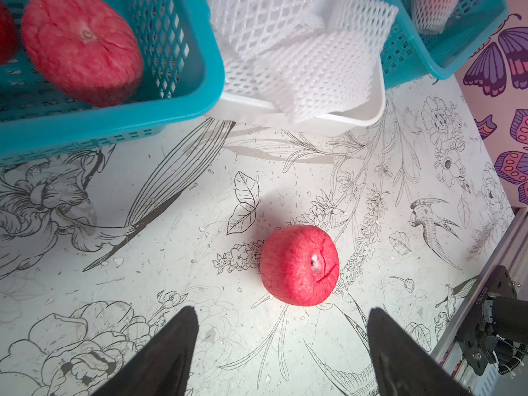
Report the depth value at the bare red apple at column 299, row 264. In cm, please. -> Around 18.4 centimeters.
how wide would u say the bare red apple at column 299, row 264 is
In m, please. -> About 0.076 meters across.
